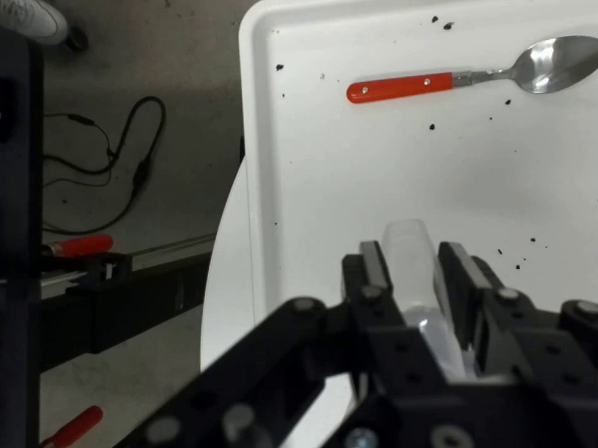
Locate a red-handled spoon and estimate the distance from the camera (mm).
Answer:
(412, 85), 373 mm

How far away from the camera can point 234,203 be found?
0.43m

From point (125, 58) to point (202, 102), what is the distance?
276 millimetres

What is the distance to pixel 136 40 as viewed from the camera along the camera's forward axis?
1.38 meters

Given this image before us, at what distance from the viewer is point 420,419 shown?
0.07 metres

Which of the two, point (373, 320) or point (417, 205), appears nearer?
point (373, 320)

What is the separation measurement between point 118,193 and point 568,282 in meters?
1.32

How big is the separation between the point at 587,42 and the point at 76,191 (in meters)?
1.44

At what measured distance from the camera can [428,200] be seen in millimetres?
382

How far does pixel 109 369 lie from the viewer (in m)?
1.45

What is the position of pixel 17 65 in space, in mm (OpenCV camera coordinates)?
(-210, -119, 354)

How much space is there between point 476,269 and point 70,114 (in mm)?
1549

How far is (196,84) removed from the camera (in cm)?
135.2

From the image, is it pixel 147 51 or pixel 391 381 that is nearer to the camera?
pixel 391 381

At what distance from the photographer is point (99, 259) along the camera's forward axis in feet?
1.41

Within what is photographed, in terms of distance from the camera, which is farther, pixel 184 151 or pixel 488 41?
pixel 184 151

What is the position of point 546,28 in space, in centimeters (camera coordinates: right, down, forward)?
(19.7, -15.6, 35.3)

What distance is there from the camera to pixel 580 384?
0.280ft
